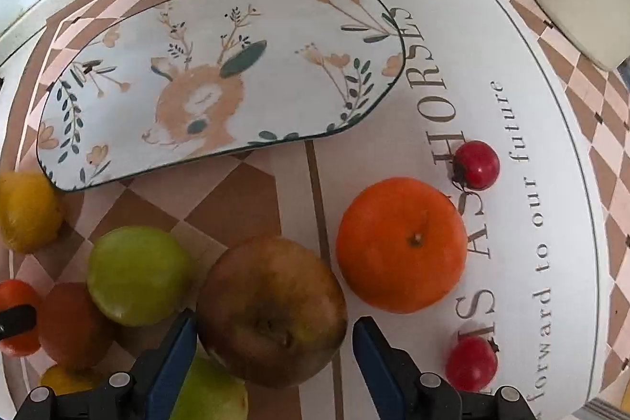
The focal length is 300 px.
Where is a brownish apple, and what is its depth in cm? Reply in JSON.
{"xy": [271, 309], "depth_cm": 9.8}
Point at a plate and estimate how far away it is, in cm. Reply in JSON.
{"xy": [314, 39], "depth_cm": 16.3}
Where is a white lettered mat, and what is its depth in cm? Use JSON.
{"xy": [371, 149], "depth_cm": 15.9}
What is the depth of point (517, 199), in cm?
14.1
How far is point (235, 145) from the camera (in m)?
0.144
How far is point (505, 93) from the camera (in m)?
0.146
